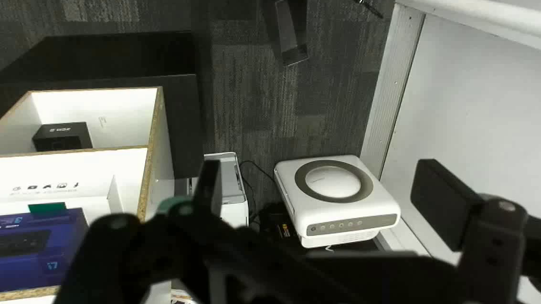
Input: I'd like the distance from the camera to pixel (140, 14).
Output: 124 cm
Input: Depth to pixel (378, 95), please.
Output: 159 cm
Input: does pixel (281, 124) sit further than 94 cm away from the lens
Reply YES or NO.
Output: YES
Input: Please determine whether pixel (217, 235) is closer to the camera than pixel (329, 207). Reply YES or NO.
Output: YES
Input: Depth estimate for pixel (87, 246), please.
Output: 9 cm
